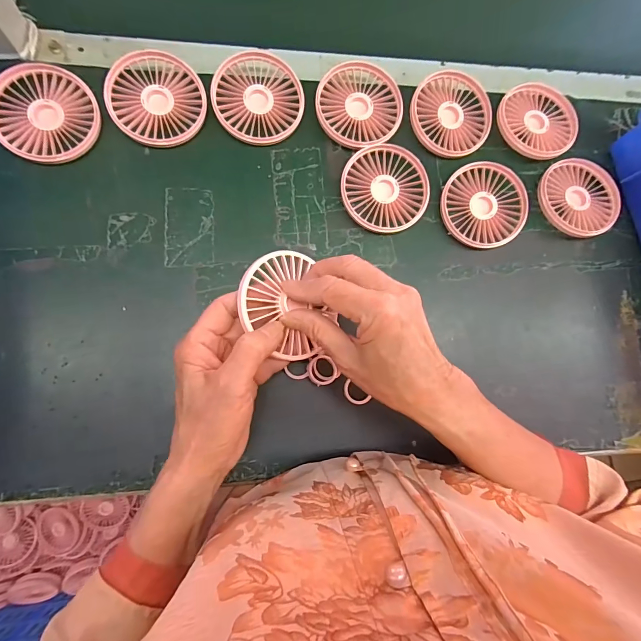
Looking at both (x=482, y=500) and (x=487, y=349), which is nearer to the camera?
(x=482, y=500)

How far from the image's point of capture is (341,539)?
8.42 inches

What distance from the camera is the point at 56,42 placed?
1.192ft

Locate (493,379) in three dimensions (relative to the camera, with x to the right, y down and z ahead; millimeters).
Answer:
(174, 59, 379)

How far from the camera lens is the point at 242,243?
36.2 centimetres

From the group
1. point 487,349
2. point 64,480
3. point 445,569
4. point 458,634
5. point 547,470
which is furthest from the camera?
point 487,349

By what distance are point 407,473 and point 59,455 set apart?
288mm

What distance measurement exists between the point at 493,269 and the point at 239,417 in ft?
0.974

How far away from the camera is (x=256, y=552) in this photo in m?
0.211

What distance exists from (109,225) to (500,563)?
387mm

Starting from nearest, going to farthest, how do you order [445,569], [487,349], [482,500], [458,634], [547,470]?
[458,634] < [445,569] < [482,500] < [547,470] < [487,349]

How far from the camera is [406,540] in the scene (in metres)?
0.204

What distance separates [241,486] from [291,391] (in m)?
0.098

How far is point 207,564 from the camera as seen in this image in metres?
0.203

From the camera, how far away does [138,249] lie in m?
0.349

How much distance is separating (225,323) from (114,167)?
0.672 feet

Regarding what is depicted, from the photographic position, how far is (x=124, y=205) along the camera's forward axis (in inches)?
13.85

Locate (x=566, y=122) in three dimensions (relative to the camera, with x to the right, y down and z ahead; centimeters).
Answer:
(27.0, -21.8, 41.2)

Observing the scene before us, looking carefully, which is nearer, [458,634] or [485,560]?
[458,634]

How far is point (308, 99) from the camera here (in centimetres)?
37.5

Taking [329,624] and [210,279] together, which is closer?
[329,624]

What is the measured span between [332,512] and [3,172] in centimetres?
40.2

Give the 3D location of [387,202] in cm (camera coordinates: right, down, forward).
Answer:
(6.7, -11.8, 37.5)
